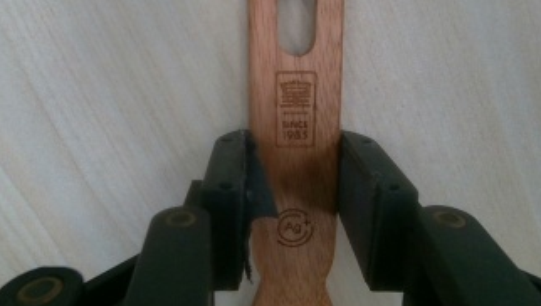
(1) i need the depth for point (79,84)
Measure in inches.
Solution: 4.1 in.
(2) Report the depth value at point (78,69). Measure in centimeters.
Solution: 10.3 cm.
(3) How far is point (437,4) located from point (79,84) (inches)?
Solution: 4.2 in.
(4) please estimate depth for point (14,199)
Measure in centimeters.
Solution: 11.3 cm.
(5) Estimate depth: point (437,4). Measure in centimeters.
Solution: 10.4 cm.
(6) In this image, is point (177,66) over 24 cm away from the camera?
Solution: No.
